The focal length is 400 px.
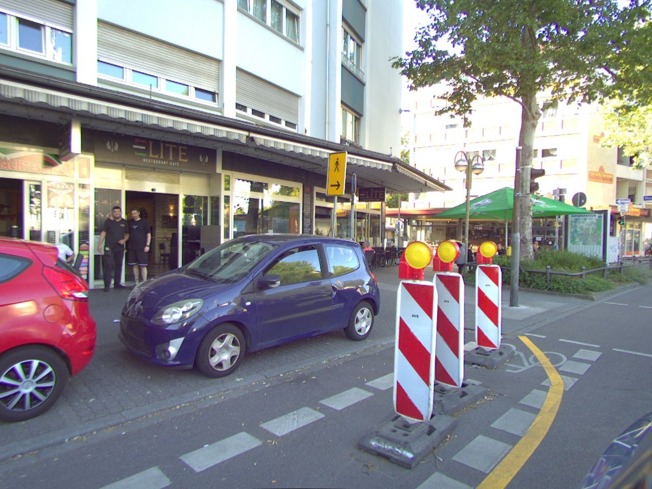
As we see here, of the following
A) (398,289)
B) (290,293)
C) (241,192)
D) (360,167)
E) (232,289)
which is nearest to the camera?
(232,289)

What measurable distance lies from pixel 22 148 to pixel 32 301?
611 centimetres

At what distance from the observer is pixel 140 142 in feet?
30.0

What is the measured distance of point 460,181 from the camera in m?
33.8

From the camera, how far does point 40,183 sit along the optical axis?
306 inches

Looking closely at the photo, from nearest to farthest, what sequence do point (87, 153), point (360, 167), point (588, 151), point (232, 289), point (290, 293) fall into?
point (232, 289), point (290, 293), point (87, 153), point (360, 167), point (588, 151)

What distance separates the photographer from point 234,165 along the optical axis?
36.1 ft

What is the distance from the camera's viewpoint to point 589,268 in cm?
1139

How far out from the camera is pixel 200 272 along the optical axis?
4784 millimetres

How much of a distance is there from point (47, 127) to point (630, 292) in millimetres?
14420

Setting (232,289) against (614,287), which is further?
(614,287)

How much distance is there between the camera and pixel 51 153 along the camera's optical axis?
7.90 metres

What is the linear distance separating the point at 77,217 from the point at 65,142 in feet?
5.20

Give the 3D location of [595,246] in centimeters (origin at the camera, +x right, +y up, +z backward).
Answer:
(1010, -8, -1586)

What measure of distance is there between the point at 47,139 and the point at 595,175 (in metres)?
33.8

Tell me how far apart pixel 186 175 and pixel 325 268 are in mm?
6874

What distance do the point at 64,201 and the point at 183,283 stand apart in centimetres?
542

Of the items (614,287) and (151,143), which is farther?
(614,287)

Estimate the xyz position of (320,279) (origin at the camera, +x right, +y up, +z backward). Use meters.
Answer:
(-0.08, -0.44, -5.28)

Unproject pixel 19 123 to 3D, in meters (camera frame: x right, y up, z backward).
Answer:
(-5.97, 2.27, -7.50)

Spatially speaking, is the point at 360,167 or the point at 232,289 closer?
the point at 232,289

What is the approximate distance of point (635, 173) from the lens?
33.9 metres

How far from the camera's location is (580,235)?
16.2 meters
